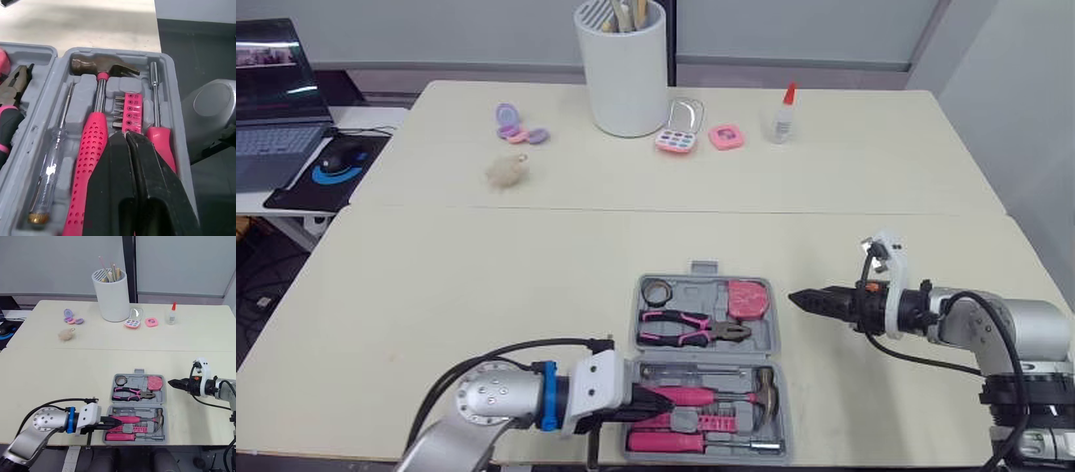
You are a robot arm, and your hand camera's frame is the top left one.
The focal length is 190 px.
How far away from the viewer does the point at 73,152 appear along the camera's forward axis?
155mm

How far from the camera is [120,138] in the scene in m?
0.083

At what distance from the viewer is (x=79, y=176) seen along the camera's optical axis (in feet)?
0.438

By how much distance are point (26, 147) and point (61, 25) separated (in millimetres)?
218

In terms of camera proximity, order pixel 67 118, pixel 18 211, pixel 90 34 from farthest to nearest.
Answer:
pixel 90 34 > pixel 67 118 > pixel 18 211

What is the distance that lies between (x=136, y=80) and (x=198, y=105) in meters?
0.194

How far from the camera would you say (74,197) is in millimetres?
124

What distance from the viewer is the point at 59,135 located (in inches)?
6.18

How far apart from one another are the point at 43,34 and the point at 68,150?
200 mm

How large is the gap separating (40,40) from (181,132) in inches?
8.84

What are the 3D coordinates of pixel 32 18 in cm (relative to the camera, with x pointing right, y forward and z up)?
(-13.4, 30.0, 15.7)

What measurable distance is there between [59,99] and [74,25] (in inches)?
6.60

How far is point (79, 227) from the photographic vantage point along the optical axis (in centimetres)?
11.1

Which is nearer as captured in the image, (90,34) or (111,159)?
(111,159)

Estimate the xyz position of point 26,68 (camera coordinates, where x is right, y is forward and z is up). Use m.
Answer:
(-0.095, 0.199, 0.052)

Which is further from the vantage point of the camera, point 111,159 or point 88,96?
point 88,96

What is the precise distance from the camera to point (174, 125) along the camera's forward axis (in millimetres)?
161

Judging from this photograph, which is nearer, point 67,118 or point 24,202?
point 24,202

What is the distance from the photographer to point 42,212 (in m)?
0.124

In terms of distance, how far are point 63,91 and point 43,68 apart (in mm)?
42

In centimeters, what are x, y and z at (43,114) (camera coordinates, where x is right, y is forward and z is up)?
(-6.2, 16.1, 0.3)

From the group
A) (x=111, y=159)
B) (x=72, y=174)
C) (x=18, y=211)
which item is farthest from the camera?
(x=72, y=174)

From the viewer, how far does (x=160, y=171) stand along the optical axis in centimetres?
6.5
